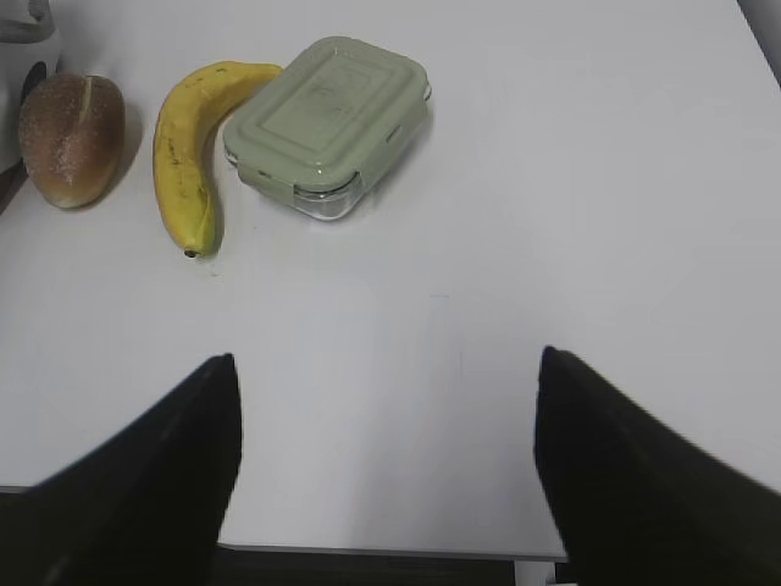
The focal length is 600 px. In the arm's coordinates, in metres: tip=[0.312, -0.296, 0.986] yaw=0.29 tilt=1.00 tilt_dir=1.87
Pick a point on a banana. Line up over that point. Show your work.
Banana: pixel (212, 90)
Spot straight below the gripper: (388, 557)
Error right in the picture ≈ -0.133 m
Error up in the picture ≈ 0.328 m
Picture right, in the arm's axes = (cos(yaw), sin(yaw)) = (cos(0.29), sin(0.29)) = (0.958, 0.286)
Picture up, in the arm's axes = (-sin(yaw), cos(yaw)) = (-0.286, 0.958)
Move = error right × picture right + error up × picture up = -0.133 × (0.958, 0.286) + 0.328 × (-0.286, 0.958) = (-0.221, 0.276) m
Target = tip + move = (0.312, -0.296) + (-0.221, 0.276) = (0.091, -0.020) m
Distance to move = √((-0.221)² + 0.276²) = 0.354 m
Lined up before the move (within 0.02 m)? 0.354 ≥ 0.02, so no
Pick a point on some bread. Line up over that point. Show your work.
Bread: pixel (71, 116)
Spot straight below the gripper: (388, 557)
Error right in the picture ≈ -0.215 m
Error up in the picture ≈ 0.273 m
Picture right, in the arm's axes = (cos(yaw), sin(yaw)) = (cos(0.29), sin(0.29)) = (0.958, 0.286)
Picture up, in the arm's axes = (-sin(yaw), cos(yaw)) = (-0.286, 0.958)
Move = error right × picture right + error up × picture up = -0.215 × (0.958, 0.286) + 0.273 × (-0.286, 0.958) = (-0.284, 0.200) m
Target = tip + move = (0.312, -0.296) + (-0.284, 0.200) = (0.028, -0.096) m
Distance to move = √((-0.284)² + 0.200²) = 0.347 m
Lined up before the move (within 0.02 m)? 0.347 ≥ 0.02, so no
